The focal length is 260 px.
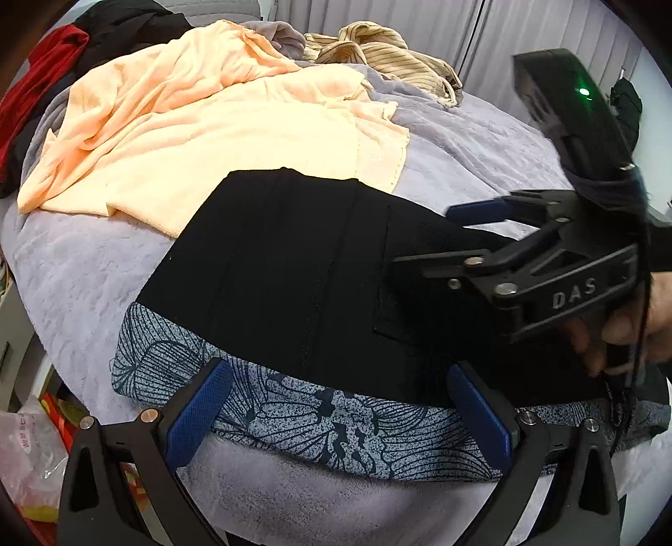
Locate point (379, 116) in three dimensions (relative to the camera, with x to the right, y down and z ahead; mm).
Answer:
(72, -291, 371)

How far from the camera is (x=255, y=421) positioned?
99 mm

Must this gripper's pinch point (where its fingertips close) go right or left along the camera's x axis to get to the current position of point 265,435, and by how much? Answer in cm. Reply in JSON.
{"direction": "left", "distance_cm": 3.1}

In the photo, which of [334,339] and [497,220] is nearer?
[334,339]

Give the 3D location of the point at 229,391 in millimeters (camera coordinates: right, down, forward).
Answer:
(-49, 48, 103)

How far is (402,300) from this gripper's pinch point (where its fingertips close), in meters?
0.04

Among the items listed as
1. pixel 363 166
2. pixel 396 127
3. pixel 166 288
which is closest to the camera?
pixel 166 288

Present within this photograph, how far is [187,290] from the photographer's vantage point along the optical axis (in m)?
0.12

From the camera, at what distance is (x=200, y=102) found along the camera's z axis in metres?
0.29

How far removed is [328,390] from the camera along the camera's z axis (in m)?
0.11

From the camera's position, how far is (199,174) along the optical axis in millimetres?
193

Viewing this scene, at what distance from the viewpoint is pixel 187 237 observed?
13.6cm

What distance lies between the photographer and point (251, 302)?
0.399 ft

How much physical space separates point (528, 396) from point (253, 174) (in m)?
0.23

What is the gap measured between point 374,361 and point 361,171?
205 mm

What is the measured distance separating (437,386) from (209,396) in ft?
0.34

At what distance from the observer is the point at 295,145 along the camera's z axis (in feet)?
0.84

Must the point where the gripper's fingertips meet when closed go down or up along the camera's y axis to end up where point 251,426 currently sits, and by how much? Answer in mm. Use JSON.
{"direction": "down", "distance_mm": 27}

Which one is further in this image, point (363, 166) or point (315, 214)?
point (363, 166)

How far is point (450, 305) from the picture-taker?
0.431 ft

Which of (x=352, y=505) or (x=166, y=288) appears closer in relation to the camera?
(x=352, y=505)

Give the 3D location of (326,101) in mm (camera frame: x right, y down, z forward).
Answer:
(-19, -339, 390)

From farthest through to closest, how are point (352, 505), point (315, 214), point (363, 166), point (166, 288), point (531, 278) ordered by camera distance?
point (363, 166) → point (315, 214) → point (166, 288) → point (352, 505) → point (531, 278)

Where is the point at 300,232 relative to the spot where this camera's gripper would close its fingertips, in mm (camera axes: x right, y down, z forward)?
(-21, -66, 16)

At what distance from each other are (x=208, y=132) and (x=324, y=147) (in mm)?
148

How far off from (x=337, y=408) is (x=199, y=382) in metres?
0.06
